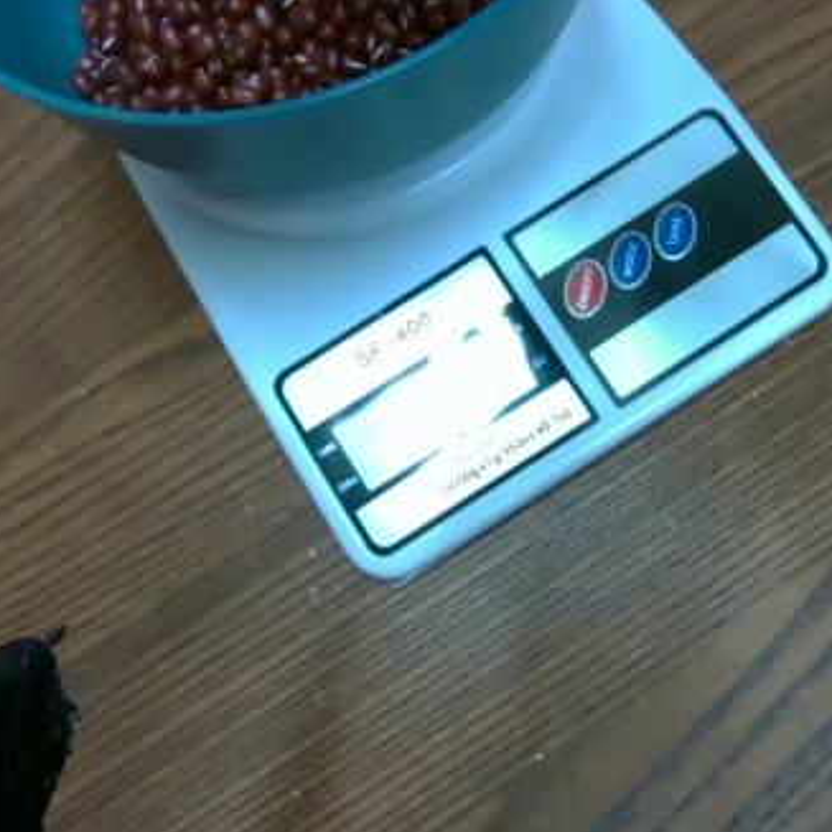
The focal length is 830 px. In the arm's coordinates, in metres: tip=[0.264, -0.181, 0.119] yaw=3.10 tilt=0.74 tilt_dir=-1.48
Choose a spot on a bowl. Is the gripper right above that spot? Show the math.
Bowl: at (352, 146)
Where the gripper would land: (522, 659)
Error right in the picture ≈ -0.030 m
Error up in the picture ≈ 0.102 m
Picture right, in the arm's axes = (cos(yaw), sin(yaw)) = (cos(3.10), sin(3.10)) = (-0.999, 0.042)
Picture up, in the arm's axes = (-sin(yaw), cos(yaw)) = (-0.042, -0.999)
Move = error right * picture right + error up * picture up = -0.030 * (-0.999, 0.042) + 0.102 * (-0.042, -0.999) = (0.026, -0.103) m
Target = tip + move = (0.264, -0.181) + (0.026, -0.103) = (0.290, -0.284) m
Distance to move = sqrt(0.026^2 + (-0.103)^2) = 0.106 m
Lined up (within 0.02 m)? 0.106 >= 0.02, so no
